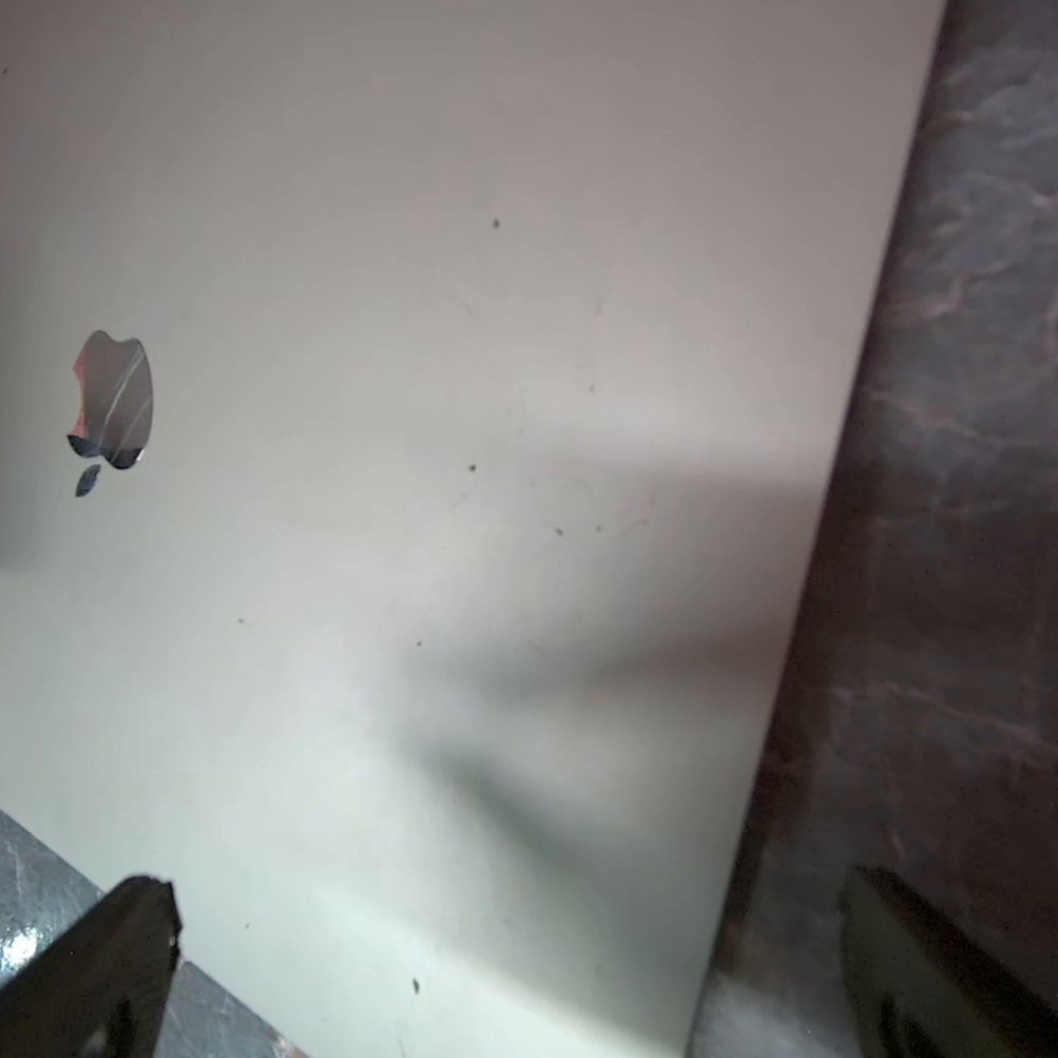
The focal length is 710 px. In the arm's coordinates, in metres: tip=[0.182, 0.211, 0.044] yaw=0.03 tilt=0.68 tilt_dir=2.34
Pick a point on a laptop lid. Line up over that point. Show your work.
Laptop lid: pixel (370, 332)
Where the gripper would land: (579, 838)
Offset right in the image ~ -0.039 m
Offset up in the image ~ 0.082 m
Image right, in the arm's axes = (cos(yaw), sin(yaw)) = (cos(0.03), sin(0.03)) = (1.000, 0.030)
Image up, in the arm's axes = (-sin(yaw), cos(yaw)) = (-0.030, 1.000)
Move = offset right * image right + offset up * image up = -0.039 * (1.000, 0.030) + 0.082 * (-0.030, 1.000) = (-0.041, 0.081) m
Goal = tip + move = (0.182, 0.211) + (-0.041, 0.081) = (0.141, 0.292) m
Distance to move = sqrt((-0.041)**2 + 0.081**2) = 0.091 m
Lined up to begin with (within 0.02 m)? 0.091 >= 0.02, so no
